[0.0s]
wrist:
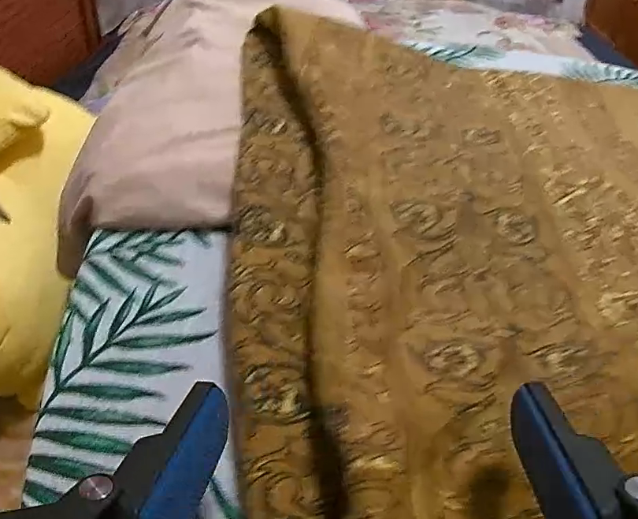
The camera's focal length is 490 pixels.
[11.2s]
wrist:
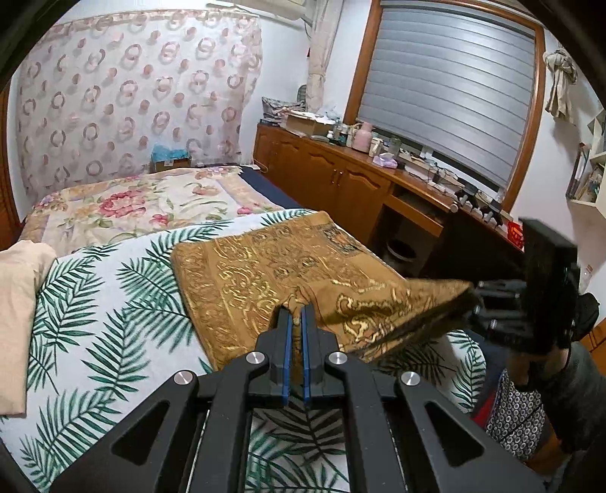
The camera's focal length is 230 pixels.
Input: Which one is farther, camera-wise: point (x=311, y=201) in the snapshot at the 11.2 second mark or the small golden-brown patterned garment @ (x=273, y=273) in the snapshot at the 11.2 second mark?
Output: Point (x=311, y=201) in the snapshot at the 11.2 second mark
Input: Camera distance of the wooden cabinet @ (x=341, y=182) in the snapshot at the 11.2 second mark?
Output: Roughly 1472 mm
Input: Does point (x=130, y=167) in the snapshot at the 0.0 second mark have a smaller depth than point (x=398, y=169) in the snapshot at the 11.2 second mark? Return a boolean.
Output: True
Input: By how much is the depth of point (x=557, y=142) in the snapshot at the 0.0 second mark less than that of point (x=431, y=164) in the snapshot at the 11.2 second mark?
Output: 1096 mm
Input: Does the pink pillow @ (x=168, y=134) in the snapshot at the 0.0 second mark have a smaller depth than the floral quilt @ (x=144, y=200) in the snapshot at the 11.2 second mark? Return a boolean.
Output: True
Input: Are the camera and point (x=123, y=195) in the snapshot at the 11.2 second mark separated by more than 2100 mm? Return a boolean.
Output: False
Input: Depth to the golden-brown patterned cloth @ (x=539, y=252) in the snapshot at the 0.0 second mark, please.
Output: Roughly 180 mm
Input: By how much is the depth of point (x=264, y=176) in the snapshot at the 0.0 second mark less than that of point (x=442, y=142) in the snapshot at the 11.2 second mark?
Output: 1049 mm
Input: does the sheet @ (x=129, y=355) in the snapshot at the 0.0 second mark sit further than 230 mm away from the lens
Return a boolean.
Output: False
